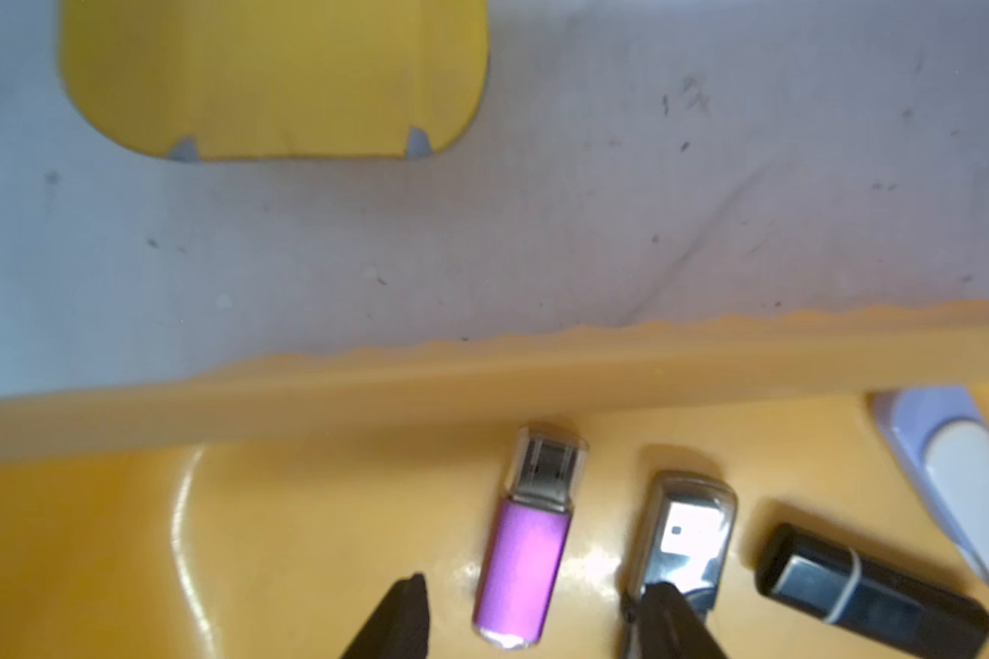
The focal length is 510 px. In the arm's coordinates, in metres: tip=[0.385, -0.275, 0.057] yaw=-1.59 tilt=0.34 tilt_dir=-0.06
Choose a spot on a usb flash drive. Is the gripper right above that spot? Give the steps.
Usb flash drive: at (534, 515)
Going straight down, the gripper lands at: (540, 547)
Gap right in the picture ≈ -0.001 m
Gap up in the picture ≈ 0.007 m
Picture right, in the arm's axes = (cos(yaw), sin(yaw)) = (cos(-1.59), sin(-1.59)) = (-0.019, -1.000)
Picture up, in the arm's axes = (-sin(yaw), cos(yaw)) = (1.000, -0.019)
Move = gap right × picture right + gap up × picture up = -0.001 × (-0.019, -1.000) + 0.007 × (1.000, -0.019) = (0.007, 0.001) m
Target = tip + move = (0.385, -0.275) + (0.007, 0.001) = (0.392, -0.274) m
Length of the move = √(0.007² + 0.001²) = 0.007 m
Lined up (within 0.02 m)? 0.007 < 0.02, so yes
